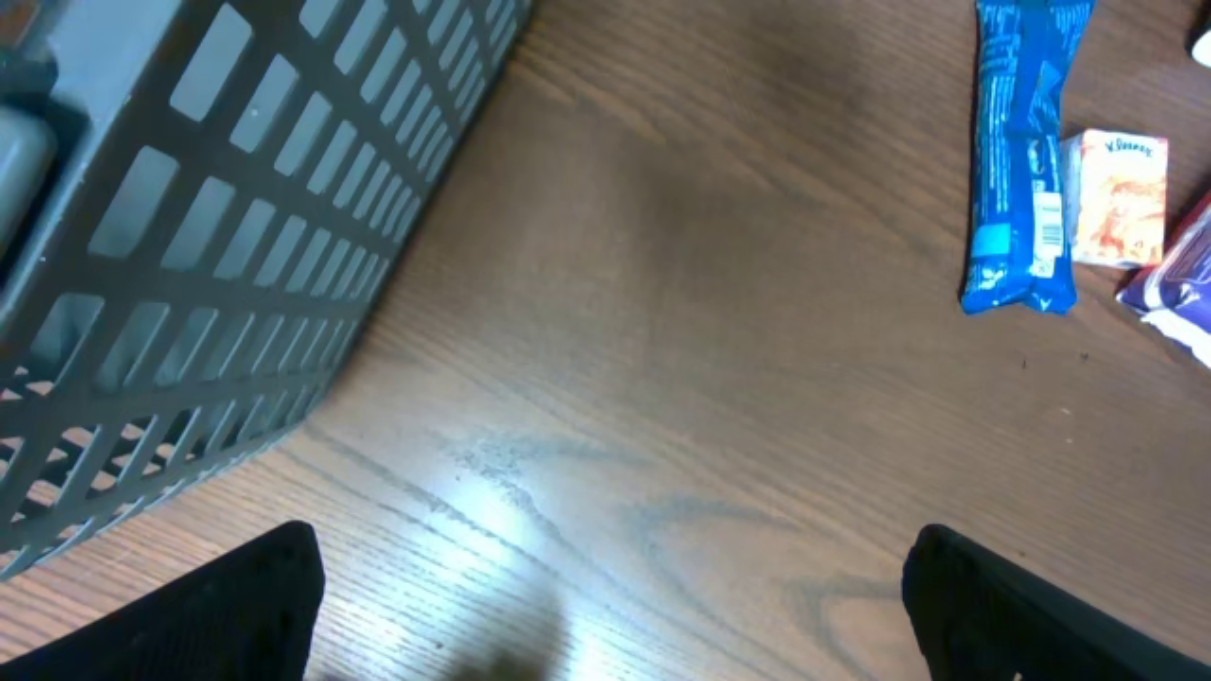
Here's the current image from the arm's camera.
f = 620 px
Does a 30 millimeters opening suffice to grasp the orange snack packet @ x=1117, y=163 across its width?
No.
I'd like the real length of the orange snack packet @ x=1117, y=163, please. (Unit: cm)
Around 7.7 centimeters.
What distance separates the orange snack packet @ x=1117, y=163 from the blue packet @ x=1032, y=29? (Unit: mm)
Around 93 millimeters.
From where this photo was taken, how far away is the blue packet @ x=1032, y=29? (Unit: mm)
Around 358 millimeters.
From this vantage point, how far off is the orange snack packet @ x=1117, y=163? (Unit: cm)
Around 35.2 centimeters.
